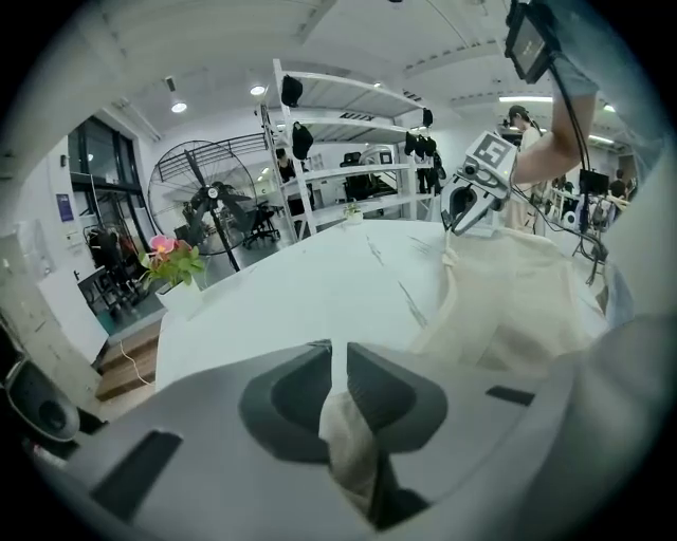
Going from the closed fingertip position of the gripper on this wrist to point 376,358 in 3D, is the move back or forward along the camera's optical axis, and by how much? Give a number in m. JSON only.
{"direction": "back", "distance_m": 0.030}

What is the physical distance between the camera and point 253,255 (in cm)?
207.4

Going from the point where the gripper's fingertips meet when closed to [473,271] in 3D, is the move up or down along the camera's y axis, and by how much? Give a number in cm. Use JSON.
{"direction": "up", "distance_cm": 4.6}

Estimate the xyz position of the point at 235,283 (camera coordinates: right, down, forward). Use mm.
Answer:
(-233, 39, 327)

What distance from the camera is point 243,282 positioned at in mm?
324

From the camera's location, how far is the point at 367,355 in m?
0.085

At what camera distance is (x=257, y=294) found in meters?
0.274

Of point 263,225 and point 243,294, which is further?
point 263,225

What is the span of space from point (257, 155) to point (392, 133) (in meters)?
5.631

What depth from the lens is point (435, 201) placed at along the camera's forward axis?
4.684ft

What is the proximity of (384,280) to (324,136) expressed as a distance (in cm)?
180.6

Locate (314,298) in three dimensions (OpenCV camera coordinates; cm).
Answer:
(-3.5, 4.8, 23.7)

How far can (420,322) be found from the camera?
160 millimetres

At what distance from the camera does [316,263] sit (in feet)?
1.130

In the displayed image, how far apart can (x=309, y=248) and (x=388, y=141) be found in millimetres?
2380

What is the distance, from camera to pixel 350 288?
0.241 m

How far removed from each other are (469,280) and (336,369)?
0.709 ft

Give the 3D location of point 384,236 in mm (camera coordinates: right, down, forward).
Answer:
(126, -83, 420)

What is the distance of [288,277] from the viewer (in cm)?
31.1

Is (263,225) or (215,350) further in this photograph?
(263,225)

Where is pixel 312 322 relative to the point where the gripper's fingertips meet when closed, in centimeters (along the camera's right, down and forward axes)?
(-4.0, 1.7, 8.2)

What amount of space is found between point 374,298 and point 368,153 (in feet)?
6.296

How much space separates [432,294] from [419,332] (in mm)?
68

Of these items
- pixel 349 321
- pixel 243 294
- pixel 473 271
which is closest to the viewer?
pixel 349 321

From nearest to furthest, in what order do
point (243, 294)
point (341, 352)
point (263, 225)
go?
point (341, 352) < point (243, 294) < point (263, 225)

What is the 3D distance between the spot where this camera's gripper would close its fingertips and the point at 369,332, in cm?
6.4

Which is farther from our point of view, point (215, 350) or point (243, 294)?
point (243, 294)
